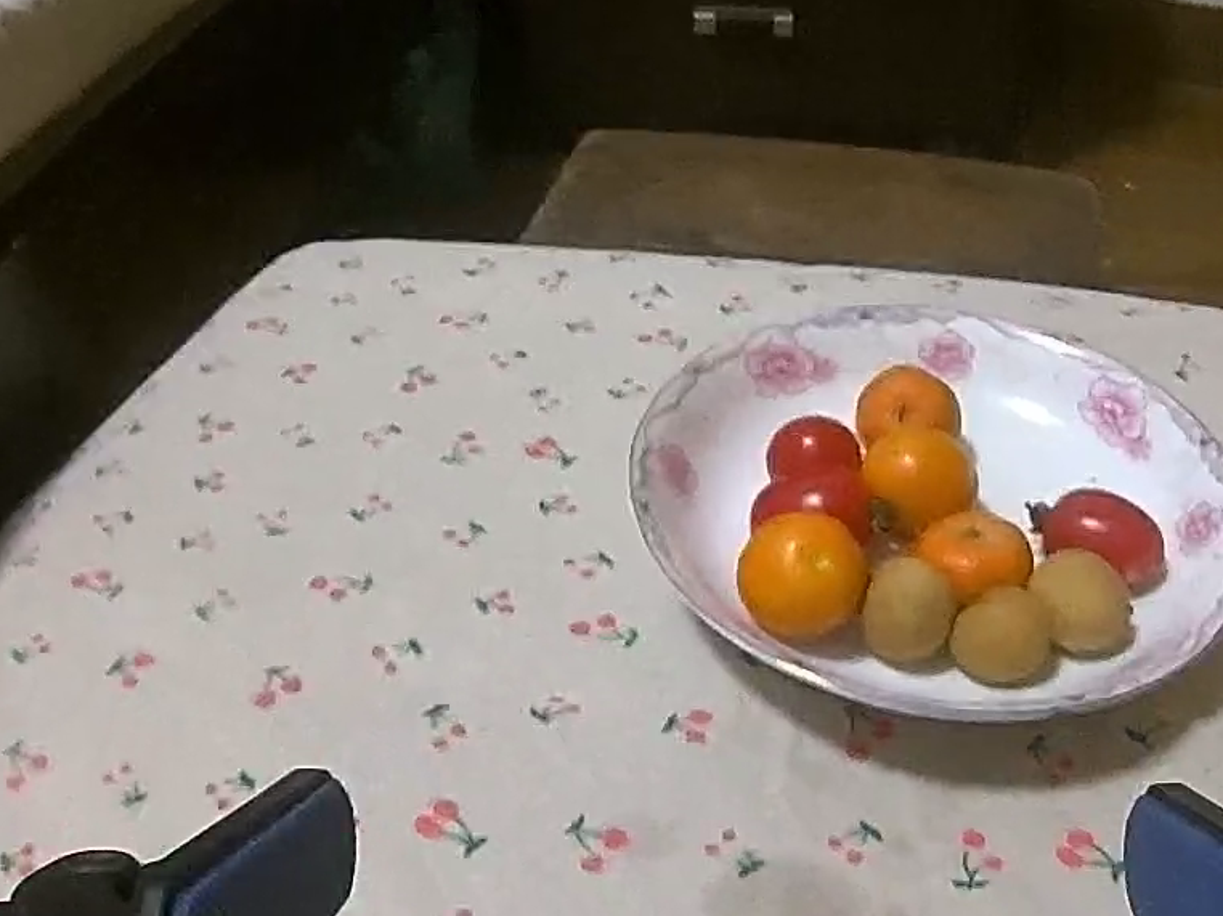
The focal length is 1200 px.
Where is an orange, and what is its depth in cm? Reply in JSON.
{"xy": [800, 573], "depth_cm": 31.2}
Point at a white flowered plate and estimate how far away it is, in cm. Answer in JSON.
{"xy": [1058, 422], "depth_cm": 40.5}
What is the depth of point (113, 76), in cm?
49.9
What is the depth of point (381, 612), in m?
0.342
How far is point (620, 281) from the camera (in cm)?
49.1
